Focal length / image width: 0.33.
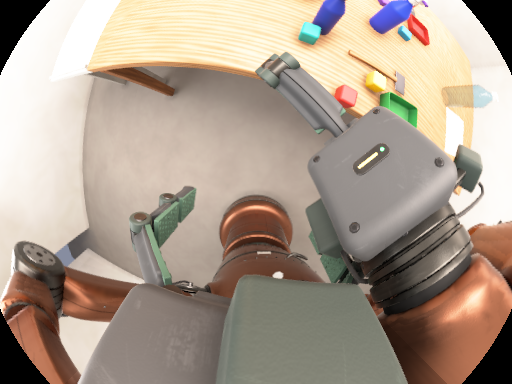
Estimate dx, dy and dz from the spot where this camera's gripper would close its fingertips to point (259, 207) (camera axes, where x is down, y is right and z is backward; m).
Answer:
(0.072, 0.022, -0.881)

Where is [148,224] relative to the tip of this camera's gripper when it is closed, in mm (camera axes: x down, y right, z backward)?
(-5, -66, 81)

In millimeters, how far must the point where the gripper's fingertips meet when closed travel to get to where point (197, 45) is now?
491

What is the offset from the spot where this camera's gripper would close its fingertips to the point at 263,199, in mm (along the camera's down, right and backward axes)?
(25, 50, -947)

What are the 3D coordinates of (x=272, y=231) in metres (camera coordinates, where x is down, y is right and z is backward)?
(0.205, 0.086, -0.861)

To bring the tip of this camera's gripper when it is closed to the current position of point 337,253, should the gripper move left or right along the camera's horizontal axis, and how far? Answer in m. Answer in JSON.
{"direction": "right", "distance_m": 0.053}

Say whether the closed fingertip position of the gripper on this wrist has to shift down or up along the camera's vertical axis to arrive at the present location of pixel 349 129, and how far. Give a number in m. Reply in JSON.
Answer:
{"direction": "up", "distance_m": 0.056}

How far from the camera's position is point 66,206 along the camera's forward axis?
95.3cm

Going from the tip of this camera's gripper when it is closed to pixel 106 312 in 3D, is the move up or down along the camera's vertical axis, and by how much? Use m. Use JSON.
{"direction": "down", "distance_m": 0.171}

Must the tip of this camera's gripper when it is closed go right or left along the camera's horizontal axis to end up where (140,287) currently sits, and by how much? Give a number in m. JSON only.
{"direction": "left", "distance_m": 0.034}

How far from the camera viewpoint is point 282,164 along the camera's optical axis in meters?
1.159

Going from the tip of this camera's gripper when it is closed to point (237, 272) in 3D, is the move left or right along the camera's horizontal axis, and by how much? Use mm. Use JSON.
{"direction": "left", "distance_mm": 48}

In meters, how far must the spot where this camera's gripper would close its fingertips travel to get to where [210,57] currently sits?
0.442

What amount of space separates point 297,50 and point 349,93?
0.184 meters

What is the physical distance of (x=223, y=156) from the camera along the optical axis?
1140 mm

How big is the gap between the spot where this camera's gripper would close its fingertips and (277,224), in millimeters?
867

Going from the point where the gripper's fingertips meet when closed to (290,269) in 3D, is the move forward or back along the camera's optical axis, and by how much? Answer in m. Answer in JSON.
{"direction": "forward", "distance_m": 0.234}

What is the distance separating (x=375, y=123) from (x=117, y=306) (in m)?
0.381

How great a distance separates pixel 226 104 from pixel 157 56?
2.388 ft

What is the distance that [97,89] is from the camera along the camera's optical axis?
89.3 cm
